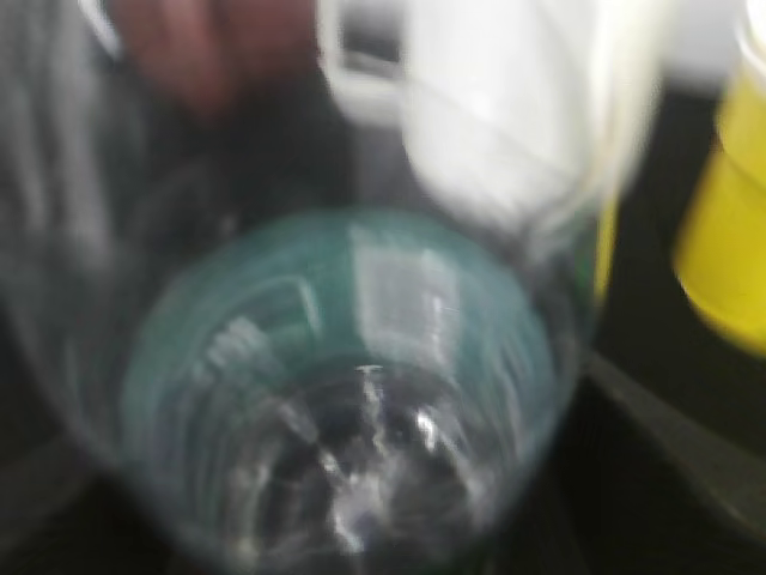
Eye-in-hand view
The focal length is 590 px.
can u tell if the yellow cup near (722, 240) is left or right of gripper
A) left
B) right
B) right
How far does the hand need to go straight ahead to be even with the yellow cup near (722, 240)?
A) 2.2 centimetres
B) 3.6 centimetres
B) 3.6 centimetres
In the gripper's frame of reference, is the yellow cup near (722, 240) up or down from the jaws' axis, and how much?
Up by 1.8 centimetres
